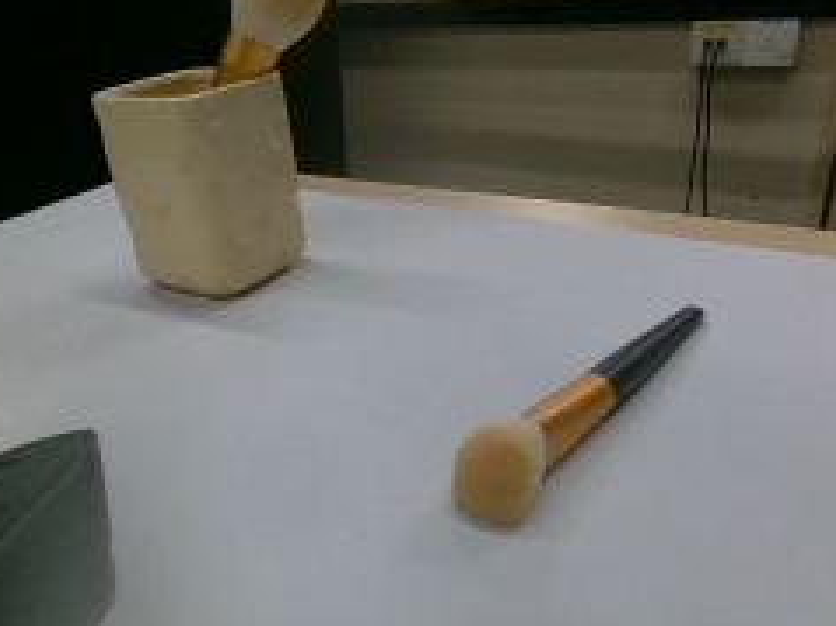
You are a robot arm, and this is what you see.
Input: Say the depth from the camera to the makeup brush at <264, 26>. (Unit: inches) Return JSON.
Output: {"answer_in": 15.1}
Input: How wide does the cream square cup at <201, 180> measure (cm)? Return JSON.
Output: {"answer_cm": 9.9}
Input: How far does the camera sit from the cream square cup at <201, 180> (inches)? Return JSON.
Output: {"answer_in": 15.1}
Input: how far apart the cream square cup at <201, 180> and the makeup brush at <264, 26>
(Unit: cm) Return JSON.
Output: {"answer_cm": 8.4}
